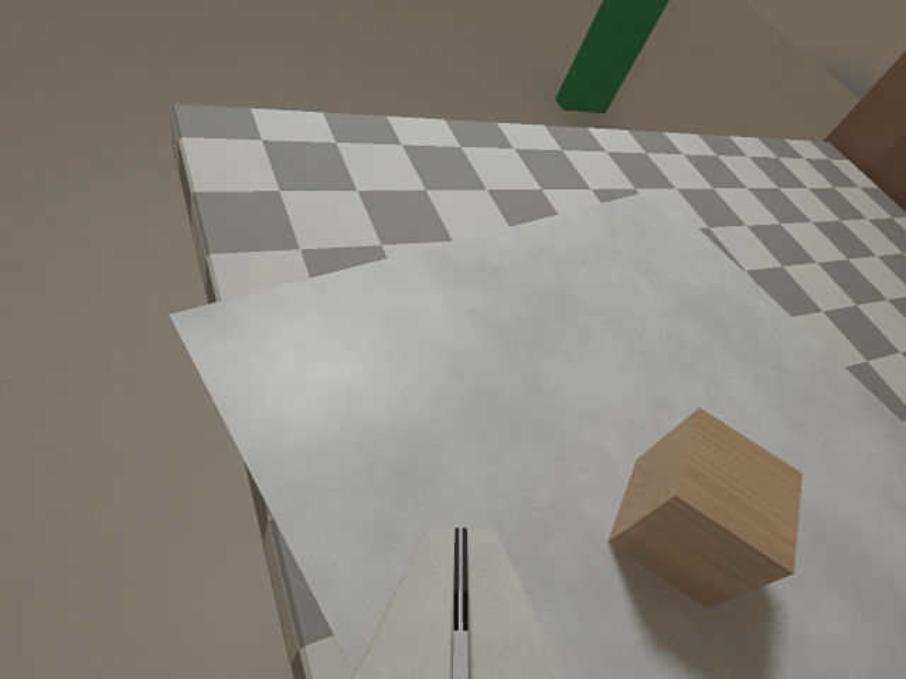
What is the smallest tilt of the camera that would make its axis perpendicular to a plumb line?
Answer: 47°
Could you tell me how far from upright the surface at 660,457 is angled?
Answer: 0°
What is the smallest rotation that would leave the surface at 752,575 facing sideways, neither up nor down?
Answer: 0°
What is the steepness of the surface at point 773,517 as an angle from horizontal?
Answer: 0°
